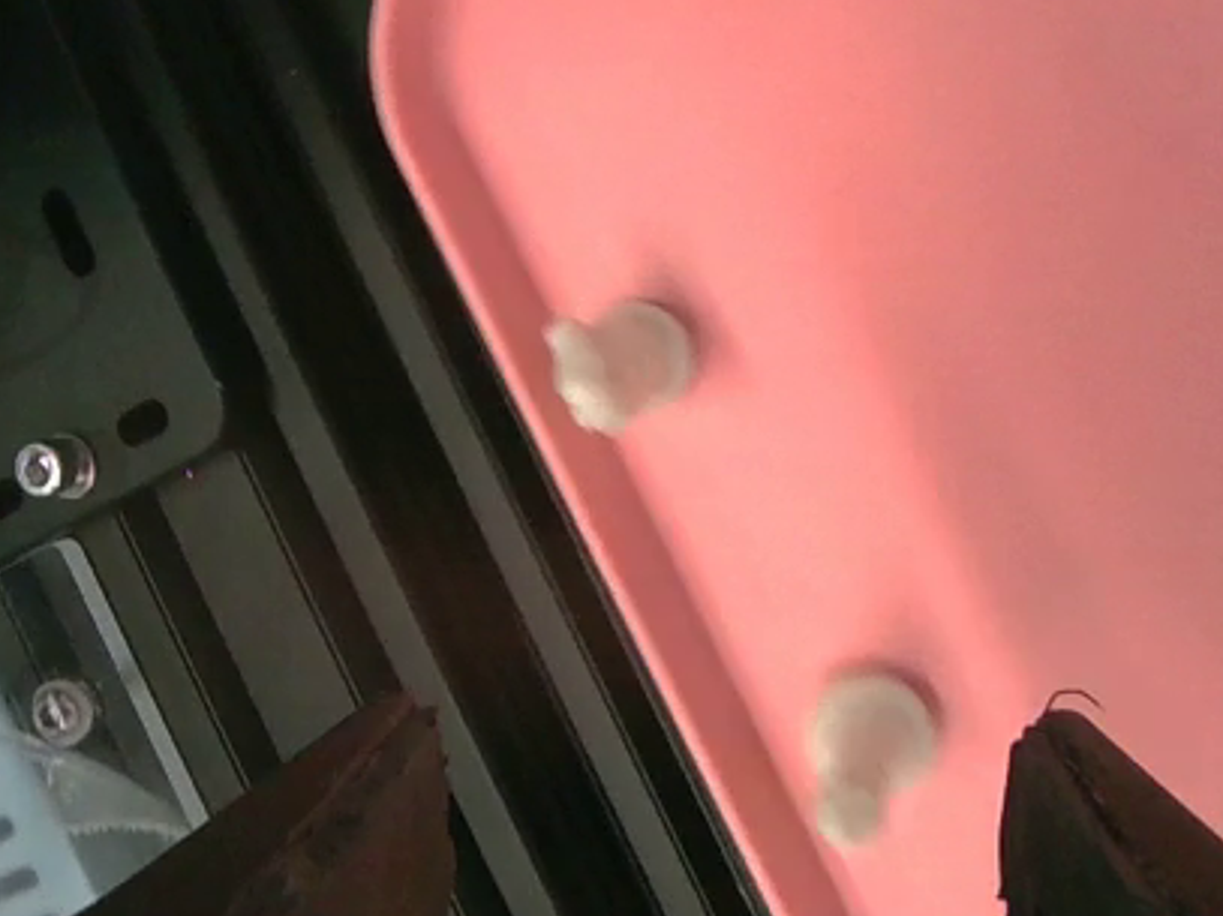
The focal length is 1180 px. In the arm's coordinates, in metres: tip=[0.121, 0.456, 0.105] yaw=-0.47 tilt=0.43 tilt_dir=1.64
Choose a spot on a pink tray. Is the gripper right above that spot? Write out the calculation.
Pink tray: pixel (1119, 61)
Going straight down, the gripper lands at: (867, 531)
Error right in the image ≈ 0.034 m
Error up in the image ≈ 0.069 m
Image right, in the arm's axes = (cos(yaw), sin(yaw)) = (cos(-0.47), sin(-0.47)) = (0.892, -0.453)
Image up, in the arm's axes = (-sin(yaw), cos(yaw)) = (0.453, 0.892)
Move = error right × image right + error up × image up = 0.034 × (0.892, -0.453) + 0.069 × (0.453, 0.892) = (0.062, 0.046) m
Goal = tip + move = (0.121, 0.456) + (0.062, 0.046) = (0.183, 0.502) m
Distance to move = √(0.062² + 0.046²) = 0.077 m
Lined up (within 0.02 m)? 0.077 ≥ 0.02, so no
